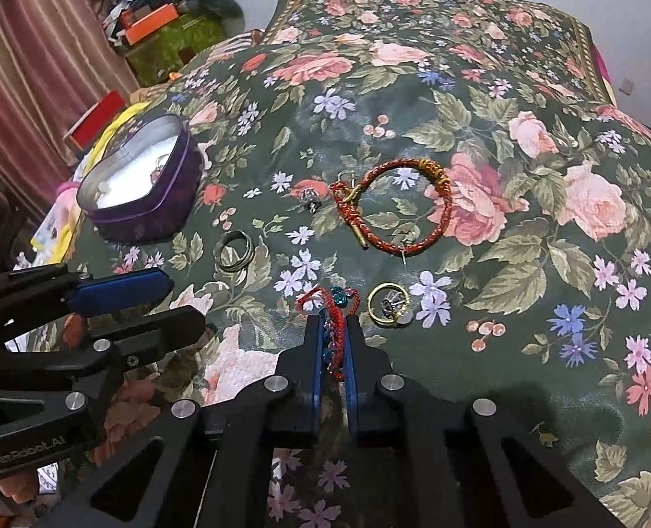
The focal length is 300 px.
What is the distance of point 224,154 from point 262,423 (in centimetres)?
18.9

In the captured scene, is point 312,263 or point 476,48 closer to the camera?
point 312,263

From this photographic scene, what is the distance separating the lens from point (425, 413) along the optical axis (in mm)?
66

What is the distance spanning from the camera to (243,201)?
171mm

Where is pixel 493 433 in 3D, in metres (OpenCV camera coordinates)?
(0.041, 0.042, 0.055)

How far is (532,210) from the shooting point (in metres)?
0.119

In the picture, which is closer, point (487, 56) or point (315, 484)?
point (315, 484)

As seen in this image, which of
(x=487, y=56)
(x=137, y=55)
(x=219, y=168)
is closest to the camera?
(x=219, y=168)

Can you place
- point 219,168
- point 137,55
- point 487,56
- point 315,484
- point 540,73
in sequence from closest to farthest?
point 315,484 → point 219,168 → point 487,56 → point 540,73 → point 137,55

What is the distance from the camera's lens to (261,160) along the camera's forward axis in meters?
0.185

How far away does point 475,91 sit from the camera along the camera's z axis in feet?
0.505

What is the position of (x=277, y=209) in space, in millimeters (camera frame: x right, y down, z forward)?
(-27, -31, 164)

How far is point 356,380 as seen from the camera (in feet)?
0.269

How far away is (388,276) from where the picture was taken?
0.440 ft

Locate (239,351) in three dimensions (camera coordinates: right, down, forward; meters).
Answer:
(-0.038, 0.039, 0.123)

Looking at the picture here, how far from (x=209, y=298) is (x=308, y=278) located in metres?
0.051

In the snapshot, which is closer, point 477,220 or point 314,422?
point 314,422

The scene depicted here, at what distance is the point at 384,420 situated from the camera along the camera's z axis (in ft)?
0.229

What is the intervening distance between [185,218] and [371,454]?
16.5 cm

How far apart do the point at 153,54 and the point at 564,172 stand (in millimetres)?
1762

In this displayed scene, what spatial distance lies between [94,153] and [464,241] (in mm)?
584

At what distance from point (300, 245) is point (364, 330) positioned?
0.053 metres

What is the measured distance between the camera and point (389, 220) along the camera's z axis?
15.0 cm
